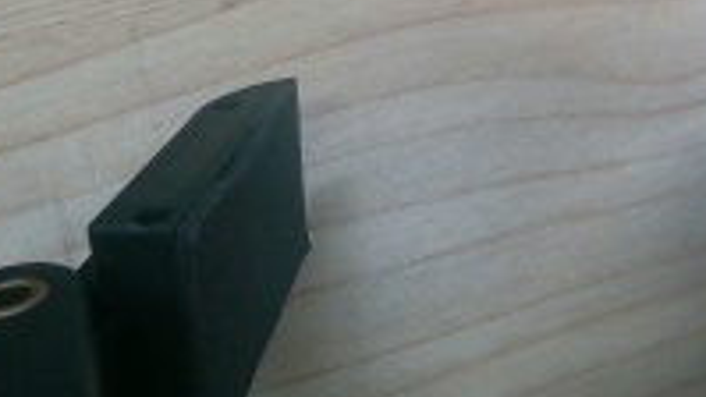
Say the depth of the point at (115,373). I need it in m.
0.069 metres.
From where this photo was taken, how far away is the point at (675,86)? I need it in m.
0.109 metres.
How far off is the point at (690,33) from whoever took this picture? I need it in m.
0.112 metres.
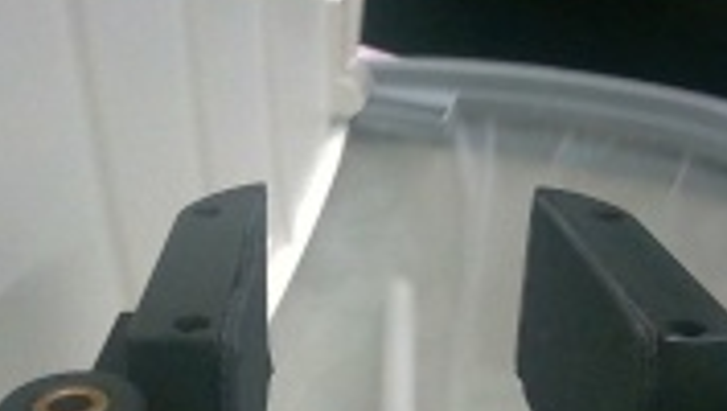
Say the depth of the point at (289,117). I need it in m.
0.212 metres.
From where this photo was taken, how far away is the point at (445,133)? I need it in m.
0.248 metres.
How far off is the point at (421,322) from whoever took this picture? I need it in m.
0.293 metres.
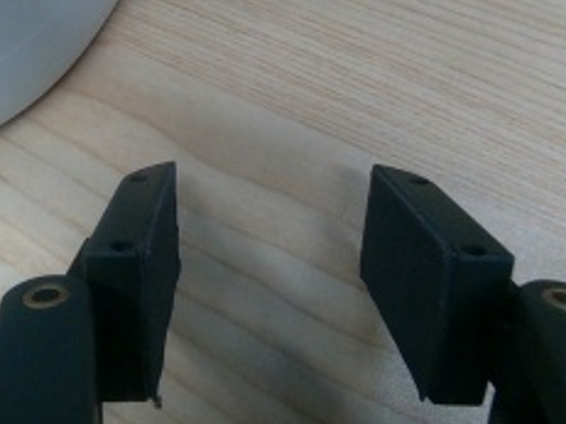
Say the depth of the point at (233,312). I need it in m.
0.109 metres.
From where this photo was taken, how far away is the point at (6,319)? I need it in m.
0.061 metres.
How far off is the point at (37,77) from whoever took this picture? I need it in m.
0.113 metres.
